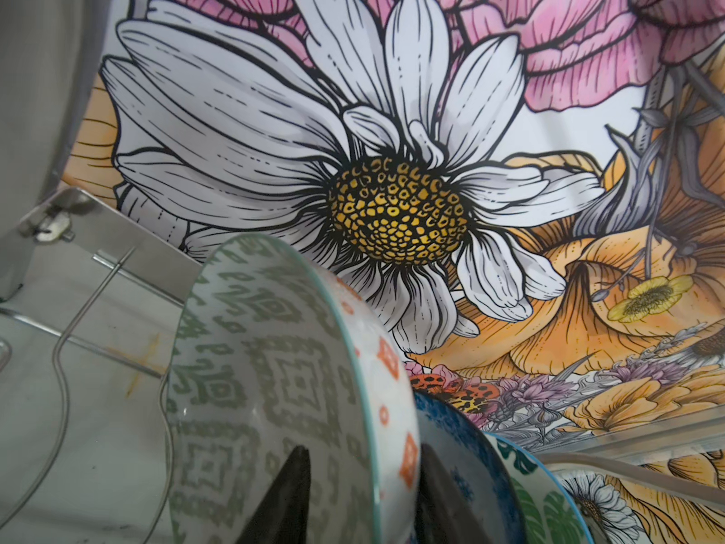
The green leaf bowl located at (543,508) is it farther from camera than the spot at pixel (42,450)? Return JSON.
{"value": true}
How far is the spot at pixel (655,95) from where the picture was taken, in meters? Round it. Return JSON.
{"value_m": 0.17}
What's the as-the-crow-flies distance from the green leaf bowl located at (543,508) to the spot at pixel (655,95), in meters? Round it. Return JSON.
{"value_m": 0.23}
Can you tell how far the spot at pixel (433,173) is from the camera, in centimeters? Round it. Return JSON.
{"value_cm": 20}
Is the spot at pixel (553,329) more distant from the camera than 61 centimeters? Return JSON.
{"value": false}
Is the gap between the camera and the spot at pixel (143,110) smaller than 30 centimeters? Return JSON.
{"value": true}
